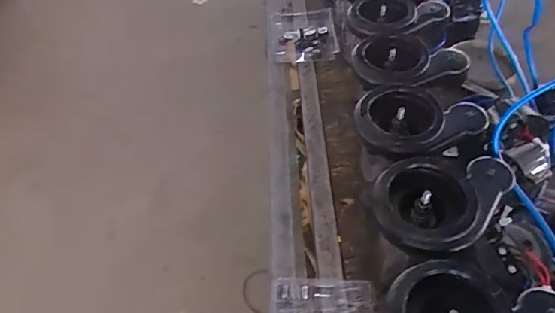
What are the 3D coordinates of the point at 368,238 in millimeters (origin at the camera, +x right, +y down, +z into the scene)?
(138, 124, 636)

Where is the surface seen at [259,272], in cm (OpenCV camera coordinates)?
(-5.7, 38.2, 139.8)

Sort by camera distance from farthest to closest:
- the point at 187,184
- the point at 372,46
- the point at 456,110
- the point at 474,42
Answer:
the point at 187,184 > the point at 474,42 > the point at 372,46 > the point at 456,110

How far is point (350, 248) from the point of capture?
0.632m

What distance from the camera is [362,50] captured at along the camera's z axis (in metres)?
0.639

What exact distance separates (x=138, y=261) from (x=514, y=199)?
5.650 feet

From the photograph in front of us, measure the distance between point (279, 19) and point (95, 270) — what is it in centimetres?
154.7

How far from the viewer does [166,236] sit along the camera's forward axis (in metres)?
1.906

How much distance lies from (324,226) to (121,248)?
1.518 meters

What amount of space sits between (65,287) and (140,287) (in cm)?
32.1

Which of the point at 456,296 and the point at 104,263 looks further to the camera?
the point at 104,263

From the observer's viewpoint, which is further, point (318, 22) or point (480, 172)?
point (318, 22)

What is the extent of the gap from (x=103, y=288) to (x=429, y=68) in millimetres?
1839

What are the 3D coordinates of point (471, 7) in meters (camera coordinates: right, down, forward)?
(0.407, -0.311, 0.872)

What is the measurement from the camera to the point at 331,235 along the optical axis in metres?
0.640

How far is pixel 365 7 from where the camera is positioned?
0.730 meters

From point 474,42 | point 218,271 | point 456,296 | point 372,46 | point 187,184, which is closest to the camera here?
point 456,296

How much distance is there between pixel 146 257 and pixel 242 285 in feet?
2.374

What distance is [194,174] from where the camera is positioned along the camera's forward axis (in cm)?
183.1

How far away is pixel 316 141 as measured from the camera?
2.537 feet

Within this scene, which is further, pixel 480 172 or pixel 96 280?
pixel 96 280

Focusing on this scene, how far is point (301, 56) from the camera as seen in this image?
0.885 metres

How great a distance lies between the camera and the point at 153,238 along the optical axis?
191.4 centimetres
